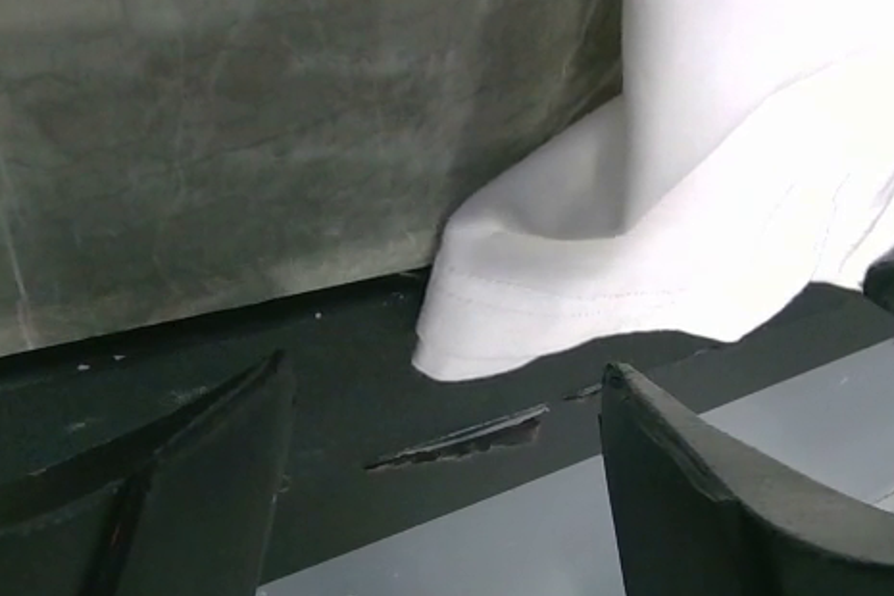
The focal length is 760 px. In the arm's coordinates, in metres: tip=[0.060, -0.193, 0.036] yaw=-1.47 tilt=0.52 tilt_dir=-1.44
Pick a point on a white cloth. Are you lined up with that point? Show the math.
White cloth: pixel (858, 10)
Where the gripper would land: (378, 271)
Offset right in the picture ~ 0.109 m
Offset up in the picture ~ 0.042 m
Picture right, in the arm's axes = (cos(yaw), sin(yaw)) = (cos(-1.47), sin(-1.47)) = (0.101, -0.995)
Picture up, in the arm's axes = (-sin(yaw), cos(yaw)) = (0.995, 0.101)
Move = offset right * picture right + offset up * picture up = 0.109 * (0.101, -0.995) + 0.042 * (0.995, 0.101) = (0.053, -0.104) m
Goal = tip + move = (0.060, -0.193) + (0.053, -0.104) = (0.113, -0.297) m
Distance to move = sqrt(0.053**2 + (-0.104)**2) = 0.117 m
Lined up (within 0.02 m)? 0.117 >= 0.02, so no
